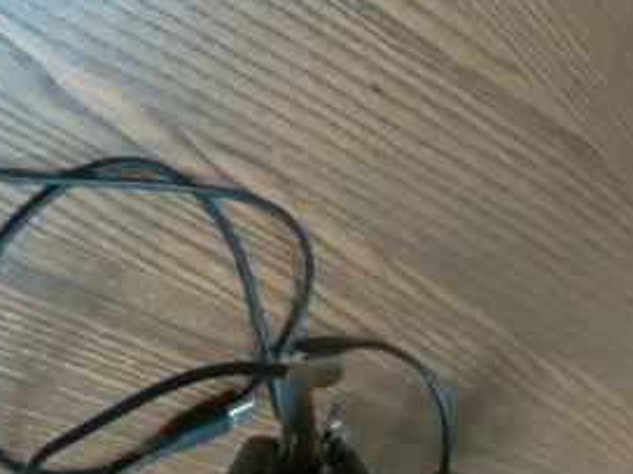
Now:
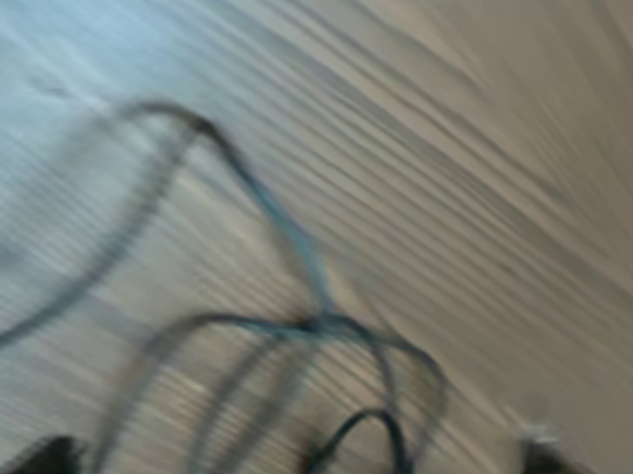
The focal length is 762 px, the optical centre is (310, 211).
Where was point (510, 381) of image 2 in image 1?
[404, 234]
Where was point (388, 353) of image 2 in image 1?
[224, 206]
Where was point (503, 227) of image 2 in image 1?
[365, 35]
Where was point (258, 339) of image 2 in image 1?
[20, 194]
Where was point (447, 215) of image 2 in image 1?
[279, 19]
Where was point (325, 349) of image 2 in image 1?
[128, 203]
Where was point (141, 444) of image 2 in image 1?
out of view
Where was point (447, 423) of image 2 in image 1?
[325, 290]
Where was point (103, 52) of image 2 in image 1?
out of view
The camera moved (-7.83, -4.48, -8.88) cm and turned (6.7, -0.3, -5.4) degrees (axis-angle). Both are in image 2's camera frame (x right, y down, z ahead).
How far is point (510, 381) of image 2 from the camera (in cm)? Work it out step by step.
In image 1: (404, 234)
Lens distortion: small
Corrected for the turn = (404, 234) rotated by (-6.7, 0.3, 5.4) degrees = (402, 333)
Parallax in x = 402 − 510 = -108 px
Pixels from centre = 402 − 310 = 92 px
Depth = (focal length × move right − pixels from centre × move ahead) ÷ parallax = (762 × (-7.83) − 92 × (-8.88)) ÷ (-108) = (-5966.46 − (-816.96)) ÷ (-108) = -5149.5 ÷ (-108) = 47.7 cm
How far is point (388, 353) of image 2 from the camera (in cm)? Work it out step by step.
In image 1: (224, 206)
Lens distortion: small
Corrected for the turn = (224, 206) rotated by (-6.7, 0.3, 5.4) degrees = (224, 287)
Parallax in x = 224 − 388 = -164 px
Pixels from centre = 224 − 310 = -86 px
Depth = (focal length × move right − pixels from centre × move ahead) ÷ parallax = (762 × (-7.83) − (-86) × (-8.88)) ÷ (-164) = (-5966.46 − 763.68) ÷ (-164) = -6730.14 ÷ (-164) = 41.0 cm
